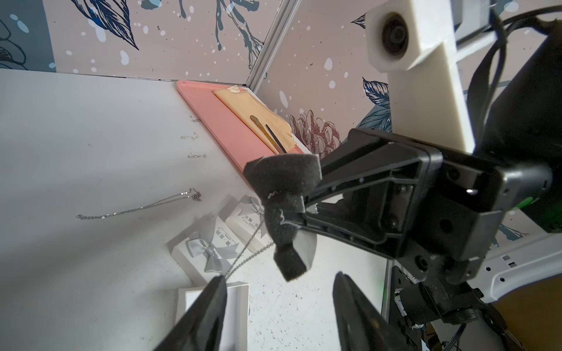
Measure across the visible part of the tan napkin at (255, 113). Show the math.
Actual size ≈ 28.1 cm
Opposite edges: (229, 87), (291, 148)
Size in the image = √((291 − 229)² + (148 − 87)²) = 87 px
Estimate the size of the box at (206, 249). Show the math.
Actual size ≈ 6.7 cm
Opposite edges: (193, 233), (225, 272)
Size in the image = √((225 − 193)² + (272 − 233)²) = 50 px
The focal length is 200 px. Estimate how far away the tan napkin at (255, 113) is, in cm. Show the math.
Depth = focal length × actual size / size in the image = 200 × 28.1 / 87 = 64.6 cm
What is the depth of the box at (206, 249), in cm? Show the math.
Depth = focal length × actual size / size in the image = 200 × 6.7 / 50 = 26.8 cm
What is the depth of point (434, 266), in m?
0.109
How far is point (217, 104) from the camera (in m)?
0.567
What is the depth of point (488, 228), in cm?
9.7
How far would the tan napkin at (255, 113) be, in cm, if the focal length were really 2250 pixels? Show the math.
Depth = focal length × actual size / size in the image = 2250 × 28.1 / 87 = 726.7 cm
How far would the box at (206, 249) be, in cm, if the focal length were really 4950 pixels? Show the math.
Depth = focal length × actual size / size in the image = 4950 × 6.7 / 50 = 663.3 cm
